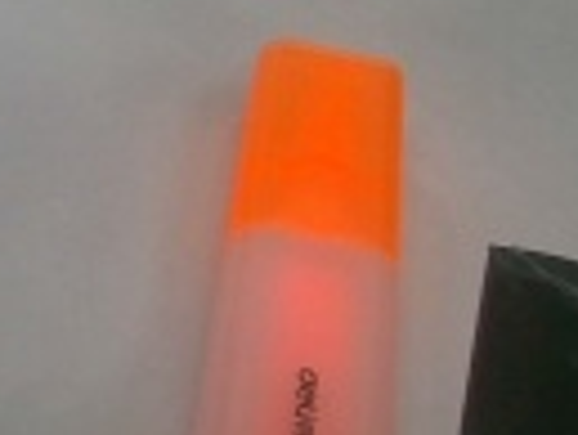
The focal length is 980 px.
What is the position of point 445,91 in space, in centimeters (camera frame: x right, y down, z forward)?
(2.7, -2.2, 19.1)

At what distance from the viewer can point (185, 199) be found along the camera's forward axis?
6.21 inches

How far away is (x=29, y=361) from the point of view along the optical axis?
0.132 meters

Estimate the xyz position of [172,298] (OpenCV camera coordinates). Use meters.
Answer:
(-0.017, 0.012, 0.145)

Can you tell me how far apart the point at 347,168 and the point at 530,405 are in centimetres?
6.2

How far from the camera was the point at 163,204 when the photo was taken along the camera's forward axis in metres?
0.156

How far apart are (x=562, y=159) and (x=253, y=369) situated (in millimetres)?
85

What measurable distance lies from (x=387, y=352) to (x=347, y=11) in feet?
0.285

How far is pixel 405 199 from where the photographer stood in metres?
0.171

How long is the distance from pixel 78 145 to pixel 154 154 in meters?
0.013

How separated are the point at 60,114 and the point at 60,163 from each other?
1.1 centimetres

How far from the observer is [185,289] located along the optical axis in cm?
14.7

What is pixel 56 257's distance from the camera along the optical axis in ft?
0.471

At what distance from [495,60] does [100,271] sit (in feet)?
0.304

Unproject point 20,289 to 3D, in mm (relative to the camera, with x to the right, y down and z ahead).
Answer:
(-39, 10, 138)

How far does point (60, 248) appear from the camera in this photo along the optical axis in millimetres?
145

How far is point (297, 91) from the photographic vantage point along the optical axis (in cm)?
15.7

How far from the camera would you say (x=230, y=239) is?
0.456 ft
